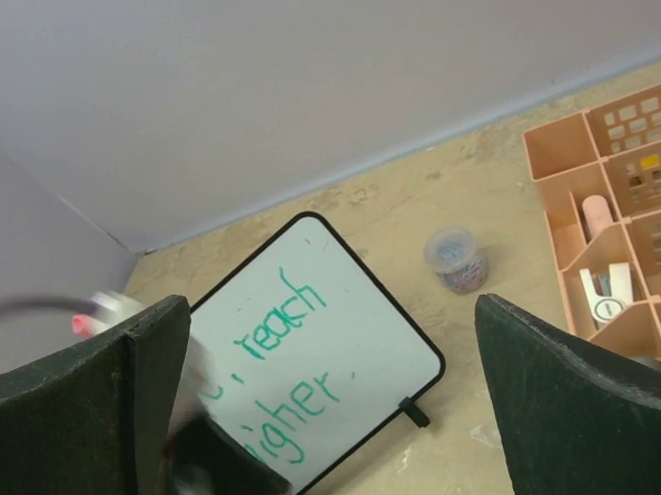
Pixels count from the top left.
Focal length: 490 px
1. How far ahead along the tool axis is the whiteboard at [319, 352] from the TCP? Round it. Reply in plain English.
Projected onto the approach axis, the distance from the fingertips to the whiteboard at [319, 352] comes to 14 cm.
